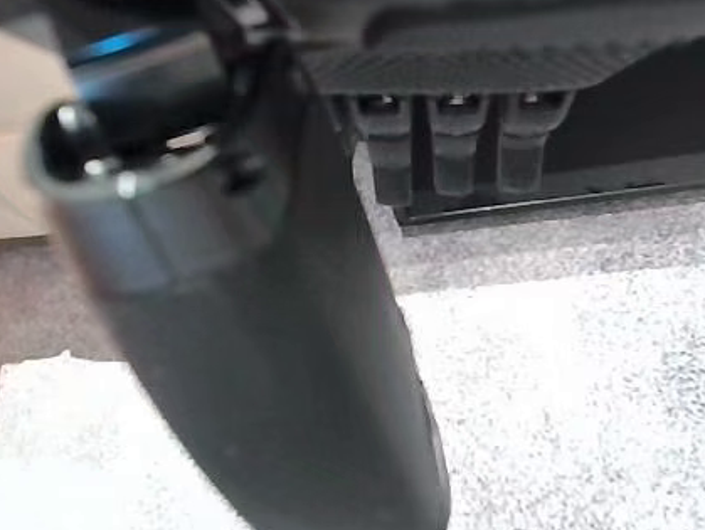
less depth (the point at (184,364) vs the point at (591,441)) = point at (184,364)
depth to the point at (74,303) (millimetres) = 669
lens-to-point at (91,406) distance (millimetres) = 586
sensor-to-point at (307,414) distance (millimetres) = 74
the point at (473,480) range from camera (millimetres) = 413
the point at (695,339) depth from viewpoint (millimetres) = 411
